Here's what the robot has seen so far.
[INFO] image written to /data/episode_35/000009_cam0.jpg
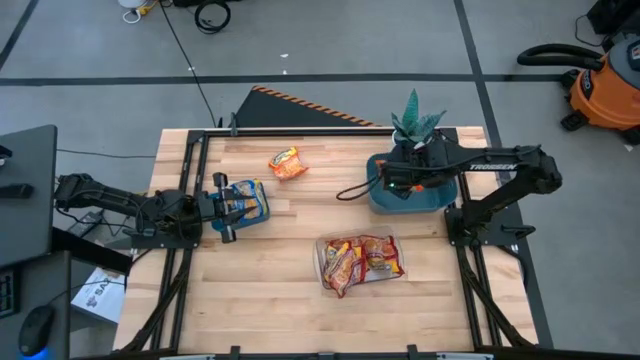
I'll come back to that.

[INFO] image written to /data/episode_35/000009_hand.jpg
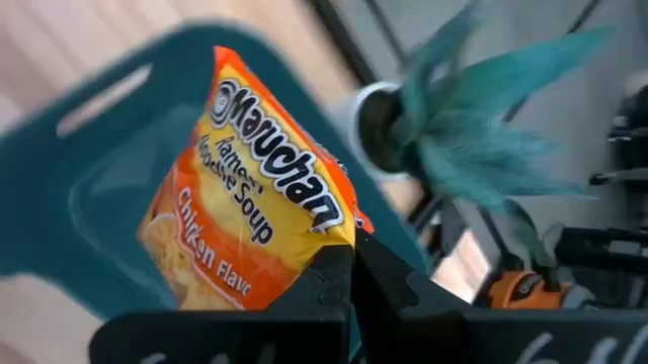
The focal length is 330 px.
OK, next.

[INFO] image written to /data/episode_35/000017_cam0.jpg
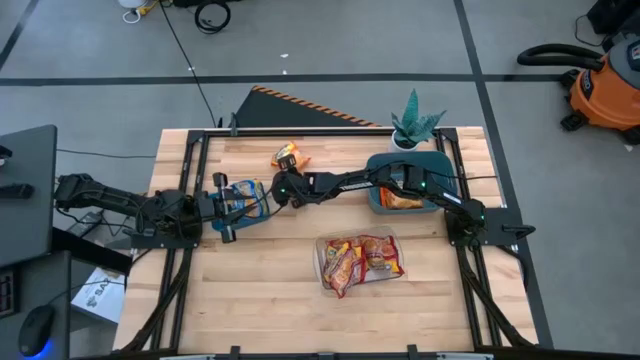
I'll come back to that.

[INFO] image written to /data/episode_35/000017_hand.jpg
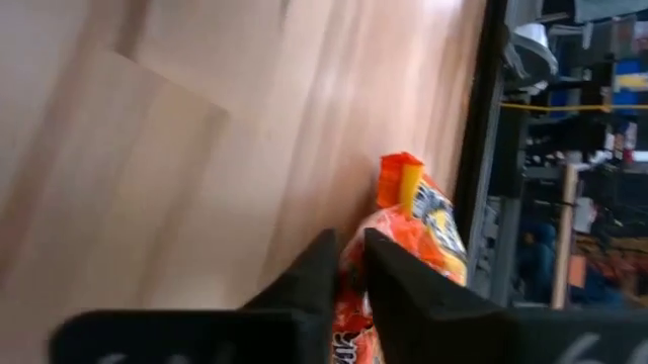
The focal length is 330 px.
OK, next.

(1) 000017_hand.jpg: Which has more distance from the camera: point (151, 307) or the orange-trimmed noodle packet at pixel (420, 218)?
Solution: The orange-trimmed noodle packet at pixel (420, 218)
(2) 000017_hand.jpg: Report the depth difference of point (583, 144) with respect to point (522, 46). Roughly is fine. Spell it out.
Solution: One hundred ninety-eight centimetres
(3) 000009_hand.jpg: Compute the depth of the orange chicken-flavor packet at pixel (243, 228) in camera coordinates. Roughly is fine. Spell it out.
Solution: Eleven centimetres
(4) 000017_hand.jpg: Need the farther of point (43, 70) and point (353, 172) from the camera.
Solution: Point (353, 172)
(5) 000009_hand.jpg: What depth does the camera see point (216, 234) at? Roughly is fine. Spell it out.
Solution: Eleven centimetres
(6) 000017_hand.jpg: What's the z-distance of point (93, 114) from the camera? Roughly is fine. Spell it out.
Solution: Seven centimetres
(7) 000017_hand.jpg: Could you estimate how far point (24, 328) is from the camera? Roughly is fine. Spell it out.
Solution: Six centimetres
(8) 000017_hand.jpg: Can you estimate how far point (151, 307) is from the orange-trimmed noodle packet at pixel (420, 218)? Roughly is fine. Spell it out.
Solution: Ten centimetres
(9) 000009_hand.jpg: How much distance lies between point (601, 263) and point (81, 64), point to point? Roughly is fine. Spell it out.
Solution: Three hundred five centimetres
